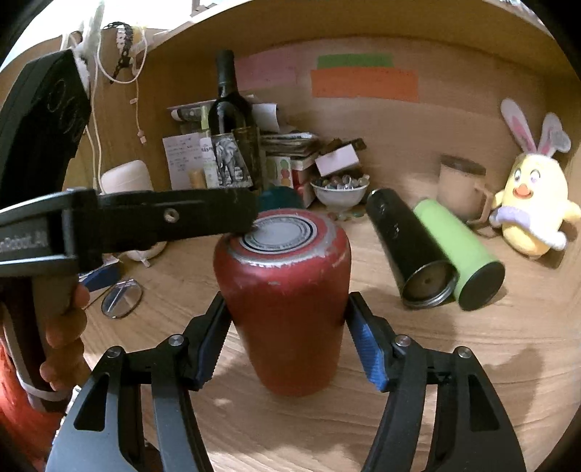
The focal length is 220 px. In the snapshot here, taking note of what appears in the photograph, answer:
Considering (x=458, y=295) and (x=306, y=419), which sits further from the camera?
(x=458, y=295)

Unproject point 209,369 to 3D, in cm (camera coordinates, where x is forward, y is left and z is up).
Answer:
(7.2, 2.9, -4.9)

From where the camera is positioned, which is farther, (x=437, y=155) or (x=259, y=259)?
(x=437, y=155)

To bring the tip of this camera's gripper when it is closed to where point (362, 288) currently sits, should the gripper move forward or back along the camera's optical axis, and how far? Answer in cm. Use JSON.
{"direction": "forward", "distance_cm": 10.5}

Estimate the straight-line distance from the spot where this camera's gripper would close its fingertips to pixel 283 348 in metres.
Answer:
0.04

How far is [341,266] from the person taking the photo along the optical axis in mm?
82

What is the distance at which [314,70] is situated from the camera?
0.35 m

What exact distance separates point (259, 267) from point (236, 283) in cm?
1.1

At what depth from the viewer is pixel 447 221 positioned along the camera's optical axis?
22.4cm

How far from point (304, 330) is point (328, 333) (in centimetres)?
1.6

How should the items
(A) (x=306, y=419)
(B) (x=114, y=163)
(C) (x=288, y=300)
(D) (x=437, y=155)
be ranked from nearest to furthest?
(C) (x=288, y=300)
(A) (x=306, y=419)
(B) (x=114, y=163)
(D) (x=437, y=155)

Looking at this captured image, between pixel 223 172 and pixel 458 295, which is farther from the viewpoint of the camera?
pixel 223 172

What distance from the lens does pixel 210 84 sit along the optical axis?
0.43m

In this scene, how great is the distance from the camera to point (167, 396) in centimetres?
4.7

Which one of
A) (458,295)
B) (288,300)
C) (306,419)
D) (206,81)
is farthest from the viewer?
(206,81)

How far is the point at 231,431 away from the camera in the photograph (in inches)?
4.57

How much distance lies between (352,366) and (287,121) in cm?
45.2

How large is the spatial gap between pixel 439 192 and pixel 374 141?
0.516 feet

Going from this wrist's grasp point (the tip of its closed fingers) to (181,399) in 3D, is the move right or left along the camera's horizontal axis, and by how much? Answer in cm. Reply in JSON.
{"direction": "left", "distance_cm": 3.1}

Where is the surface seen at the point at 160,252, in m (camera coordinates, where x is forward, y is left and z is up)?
(0.331, 0.208, -0.018)

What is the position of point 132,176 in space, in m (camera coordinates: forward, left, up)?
(0.254, 0.218, 0.092)

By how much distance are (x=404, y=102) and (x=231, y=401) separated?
0.49 m

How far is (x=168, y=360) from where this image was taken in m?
0.06

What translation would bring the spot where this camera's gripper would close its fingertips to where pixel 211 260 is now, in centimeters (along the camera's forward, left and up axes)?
(17.7, 10.7, 1.0)

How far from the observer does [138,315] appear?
21.7 centimetres

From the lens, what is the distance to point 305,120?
413 millimetres

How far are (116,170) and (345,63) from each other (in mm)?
431
